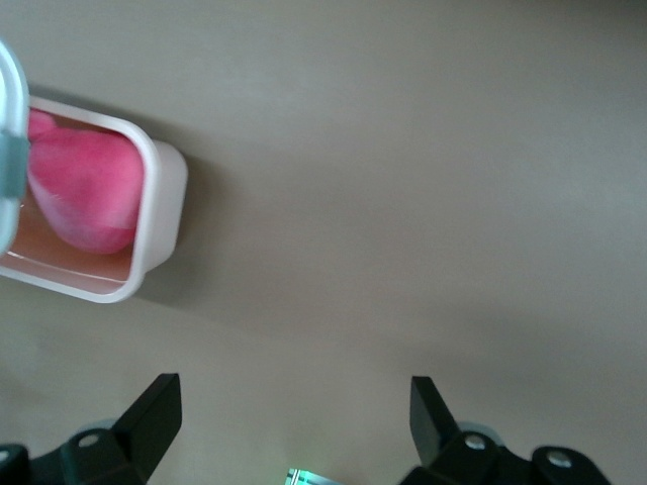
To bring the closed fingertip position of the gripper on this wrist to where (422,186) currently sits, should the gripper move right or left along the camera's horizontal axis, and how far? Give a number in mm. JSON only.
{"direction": "right", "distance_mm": 151}

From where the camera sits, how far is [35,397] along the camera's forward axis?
28.48 inches

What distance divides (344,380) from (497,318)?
26.1cm

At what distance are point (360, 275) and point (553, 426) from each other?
389 mm

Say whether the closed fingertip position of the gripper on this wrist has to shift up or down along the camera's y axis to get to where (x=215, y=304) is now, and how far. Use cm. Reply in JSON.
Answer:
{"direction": "down", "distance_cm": 4.0}

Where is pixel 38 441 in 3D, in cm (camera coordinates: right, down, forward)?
(-54.8, 37.6, 74.0)

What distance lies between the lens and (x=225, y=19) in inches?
22.17

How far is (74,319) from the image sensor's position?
2.241ft

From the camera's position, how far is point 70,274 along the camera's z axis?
54.1 centimetres

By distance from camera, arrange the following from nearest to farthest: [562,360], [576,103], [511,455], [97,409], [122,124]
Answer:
[511,455] < [122,124] < [576,103] < [562,360] < [97,409]

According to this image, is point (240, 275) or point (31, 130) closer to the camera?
point (31, 130)

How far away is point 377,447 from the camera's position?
655 millimetres

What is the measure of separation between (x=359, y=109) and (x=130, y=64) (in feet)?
1.165

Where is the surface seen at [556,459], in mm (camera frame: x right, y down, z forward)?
(58, 54, 97)

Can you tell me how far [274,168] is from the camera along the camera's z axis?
59.2 centimetres

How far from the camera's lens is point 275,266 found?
2.034 feet

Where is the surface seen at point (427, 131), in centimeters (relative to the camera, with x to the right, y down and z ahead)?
(14.4, -16.0, 55.7)

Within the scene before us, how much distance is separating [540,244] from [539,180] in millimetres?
92

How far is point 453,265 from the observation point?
58.6 centimetres

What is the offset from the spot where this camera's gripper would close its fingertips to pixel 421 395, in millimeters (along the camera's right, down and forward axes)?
(45, -5, -23)

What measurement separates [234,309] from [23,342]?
0.410 m

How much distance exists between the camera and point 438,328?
606 mm

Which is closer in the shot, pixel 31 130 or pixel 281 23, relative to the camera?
pixel 31 130

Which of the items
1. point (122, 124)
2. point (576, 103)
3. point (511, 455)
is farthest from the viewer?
point (576, 103)

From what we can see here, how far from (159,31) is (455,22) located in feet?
1.402

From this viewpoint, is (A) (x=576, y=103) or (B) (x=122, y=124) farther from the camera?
(A) (x=576, y=103)

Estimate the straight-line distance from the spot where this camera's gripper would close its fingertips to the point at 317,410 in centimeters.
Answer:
53.9
